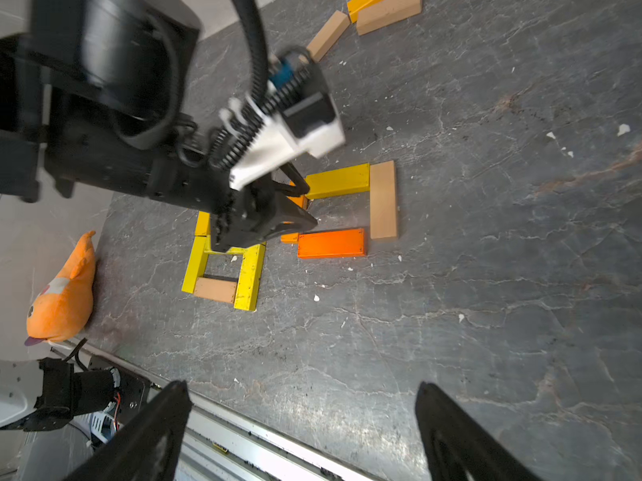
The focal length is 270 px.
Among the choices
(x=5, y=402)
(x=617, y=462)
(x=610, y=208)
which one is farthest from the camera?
(x=5, y=402)

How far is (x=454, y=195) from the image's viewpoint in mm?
302

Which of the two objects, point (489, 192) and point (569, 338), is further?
point (489, 192)

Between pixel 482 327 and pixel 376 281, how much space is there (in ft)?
0.351

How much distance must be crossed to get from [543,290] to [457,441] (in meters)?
0.232

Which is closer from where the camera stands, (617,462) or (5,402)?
(617,462)

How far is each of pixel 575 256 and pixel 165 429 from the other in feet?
1.039

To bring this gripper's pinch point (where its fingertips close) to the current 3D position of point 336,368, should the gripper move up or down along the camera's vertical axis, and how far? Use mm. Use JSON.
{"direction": "down", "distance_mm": 86}

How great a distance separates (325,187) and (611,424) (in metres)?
0.322

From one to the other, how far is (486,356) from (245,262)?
0.997 feet

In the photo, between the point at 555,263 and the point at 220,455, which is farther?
the point at 220,455

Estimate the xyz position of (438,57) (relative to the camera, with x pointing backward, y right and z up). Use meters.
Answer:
(-0.352, 0.148, 0.216)

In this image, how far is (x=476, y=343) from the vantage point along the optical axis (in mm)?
259

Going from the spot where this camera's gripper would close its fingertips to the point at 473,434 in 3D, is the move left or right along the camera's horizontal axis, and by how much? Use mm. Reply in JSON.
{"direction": "right", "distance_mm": 45}

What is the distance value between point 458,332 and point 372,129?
0.828 ft

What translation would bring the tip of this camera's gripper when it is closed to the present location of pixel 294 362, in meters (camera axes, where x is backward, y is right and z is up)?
(-0.237, -0.030, -0.091)

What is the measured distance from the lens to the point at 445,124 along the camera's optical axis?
32.6 cm

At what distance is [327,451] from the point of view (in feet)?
0.952

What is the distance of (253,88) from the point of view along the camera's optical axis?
6.05 inches

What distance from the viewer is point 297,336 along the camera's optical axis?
33.9 cm

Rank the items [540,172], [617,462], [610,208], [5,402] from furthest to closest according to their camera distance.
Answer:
[5,402] > [540,172] > [610,208] > [617,462]

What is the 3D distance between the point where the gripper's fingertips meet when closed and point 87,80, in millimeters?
168

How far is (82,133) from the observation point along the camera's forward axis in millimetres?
142

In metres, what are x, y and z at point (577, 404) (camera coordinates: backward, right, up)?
(-0.222, 0.199, -0.120)

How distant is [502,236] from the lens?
273 mm

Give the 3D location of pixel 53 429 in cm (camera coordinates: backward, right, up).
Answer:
(-37.2, -39.4, -26.0)

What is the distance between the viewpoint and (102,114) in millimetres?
144
